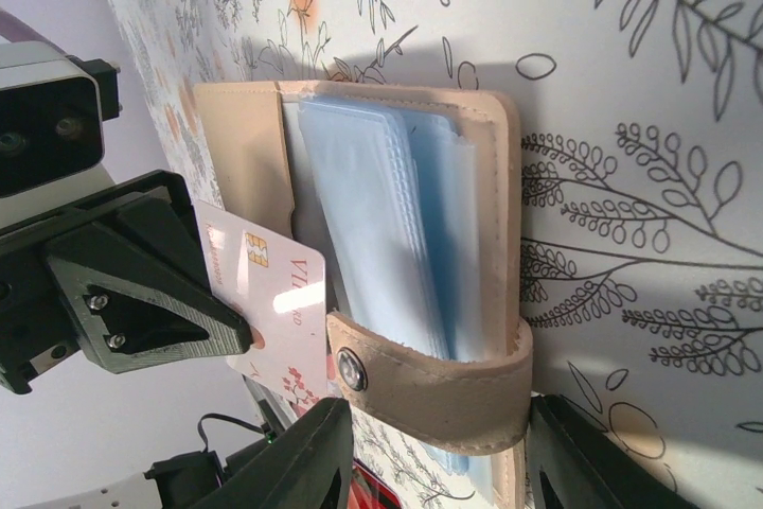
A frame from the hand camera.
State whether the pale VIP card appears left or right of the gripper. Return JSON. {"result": "left"}
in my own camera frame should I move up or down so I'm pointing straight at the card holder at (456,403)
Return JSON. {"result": "up"}
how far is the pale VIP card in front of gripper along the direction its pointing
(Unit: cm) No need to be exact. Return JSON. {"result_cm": 6}
